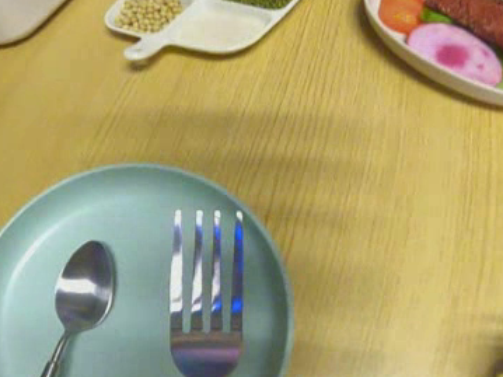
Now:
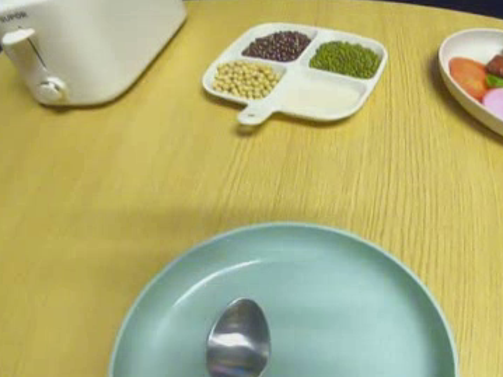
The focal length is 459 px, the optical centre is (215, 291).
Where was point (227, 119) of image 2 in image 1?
[120, 54]
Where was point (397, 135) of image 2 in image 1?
[299, 69]
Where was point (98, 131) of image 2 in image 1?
[5, 69]
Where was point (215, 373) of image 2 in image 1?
[61, 316]
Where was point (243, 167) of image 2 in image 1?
[127, 102]
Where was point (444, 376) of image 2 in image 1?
[278, 340]
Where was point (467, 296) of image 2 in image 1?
[336, 250]
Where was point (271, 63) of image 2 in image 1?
out of view
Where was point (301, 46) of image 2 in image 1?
out of view
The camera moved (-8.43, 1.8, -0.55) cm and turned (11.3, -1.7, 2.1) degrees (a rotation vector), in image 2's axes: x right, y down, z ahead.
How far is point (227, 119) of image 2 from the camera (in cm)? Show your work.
Match in image 1: (120, 54)
Lens distortion: too large to triangulate
Estimated depth ≈ 38.2 cm
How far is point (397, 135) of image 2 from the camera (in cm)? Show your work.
Match in image 1: (299, 69)
Lens distortion: too large to triangulate
Estimated depth ≈ 34.0 cm
